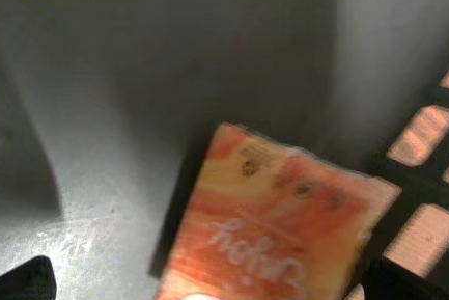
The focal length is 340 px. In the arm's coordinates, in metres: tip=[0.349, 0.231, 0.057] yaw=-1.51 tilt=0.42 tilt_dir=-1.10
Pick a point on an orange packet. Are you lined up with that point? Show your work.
Orange packet: at (272, 245)
Where the gripper would land: (186, 250)
Error right in the image ≈ 0.020 m
Error up in the image ≈ 0.008 m
Image right, in the arm's axes = (cos(yaw), sin(yaw)) = (cos(-1.51), sin(-1.51)) = (0.061, -0.998)
Image up, in the arm's axes = (-sin(yaw), cos(yaw)) = (0.998, 0.061)
Move = error right · image right + error up · image up = 0.020 · (0.061, -0.998) + 0.008 · (0.998, 0.061) = (0.009, -0.019) m
Target = tip + move = (0.349, 0.231) + (0.009, -0.019) = (0.358, 0.212) m
Length of the move = √(0.009² + (-0.019)²) = 0.021 m
Lined up (within 0.02 m)? 0.021 ≥ 0.02, so no
